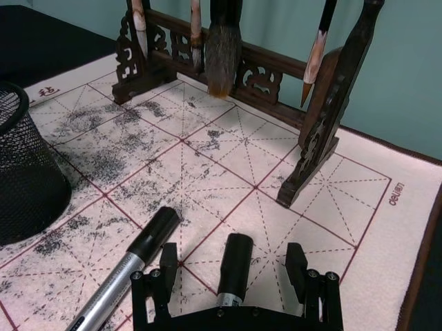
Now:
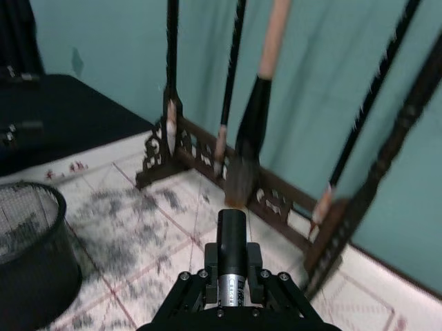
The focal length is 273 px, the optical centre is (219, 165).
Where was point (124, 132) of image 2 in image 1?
[94, 53]
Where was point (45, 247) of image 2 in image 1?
[14, 140]
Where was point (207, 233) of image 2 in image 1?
[196, 133]
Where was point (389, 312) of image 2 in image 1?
[386, 179]
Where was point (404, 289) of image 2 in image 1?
[401, 160]
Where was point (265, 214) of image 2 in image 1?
[253, 97]
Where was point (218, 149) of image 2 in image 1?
[194, 31]
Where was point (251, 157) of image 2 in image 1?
[230, 23]
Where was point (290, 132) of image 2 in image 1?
[273, 15]
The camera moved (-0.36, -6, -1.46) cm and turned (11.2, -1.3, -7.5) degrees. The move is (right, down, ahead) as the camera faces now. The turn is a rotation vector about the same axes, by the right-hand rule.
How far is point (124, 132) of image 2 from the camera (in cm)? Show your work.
In image 1: (94, 53)
Lens distortion: small
Corrected for the turn = (94, 53) rotated by (-11.2, 1.3, 7.5) degrees = (120, 98)
Shift in y = 98 - 132 = -34 px
Pixels from centre = 98 - 165 = -67 px
Depth = (focal length × move down - pixels from centre × move ahead) / shift = (273 × (-6) - (-67) × (-1.46)) / (-34) = (-1638 - 97.82) / (-34) = -1735.82 / (-34) = 51.1 cm
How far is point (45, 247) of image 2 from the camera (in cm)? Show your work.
In image 1: (14, 140)
Lens distortion: small
Corrected for the turn = (14, 140) rotated by (-11.2, 1.3, 7.5) degrees = (27, 168)
Shift in y = 168 - 247 = -79 px
Pixels from centre = 168 - 165 = 3 px
Depth = (focal length × move down - pixels from centre × move ahead) / shift = (273 × (-6) - 3 × (-1.46)) / (-79) = (-1638 - (-4.38)) / (-79) = -1633.62 / (-79) = 20.7 cm
